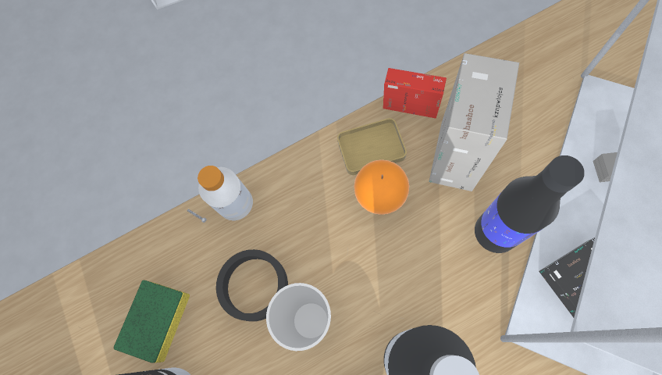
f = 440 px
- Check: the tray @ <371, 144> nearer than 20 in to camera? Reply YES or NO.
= NO.
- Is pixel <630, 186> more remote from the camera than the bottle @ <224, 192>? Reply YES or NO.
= NO.
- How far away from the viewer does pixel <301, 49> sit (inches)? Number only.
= 63.0
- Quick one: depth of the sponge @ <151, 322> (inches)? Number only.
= 22.7
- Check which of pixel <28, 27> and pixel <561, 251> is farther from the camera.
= pixel <28, 27>
